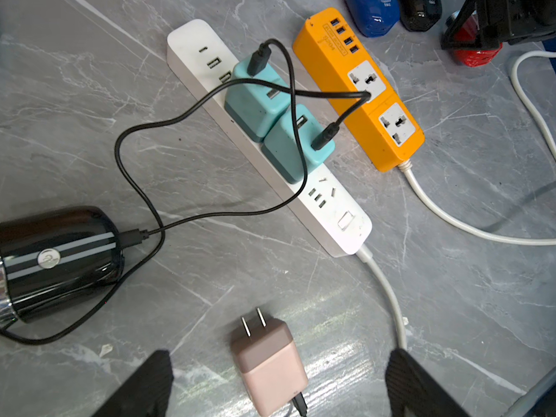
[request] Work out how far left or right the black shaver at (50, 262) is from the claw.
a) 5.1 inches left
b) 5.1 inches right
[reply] a
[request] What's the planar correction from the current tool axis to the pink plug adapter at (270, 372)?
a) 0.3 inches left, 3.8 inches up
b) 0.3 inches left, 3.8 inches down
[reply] b
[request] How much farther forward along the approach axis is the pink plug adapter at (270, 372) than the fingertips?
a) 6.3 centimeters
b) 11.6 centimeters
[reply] a
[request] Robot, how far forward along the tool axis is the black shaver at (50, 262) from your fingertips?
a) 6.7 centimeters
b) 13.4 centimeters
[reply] a
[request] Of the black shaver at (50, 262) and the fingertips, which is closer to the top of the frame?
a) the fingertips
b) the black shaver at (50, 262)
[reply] b
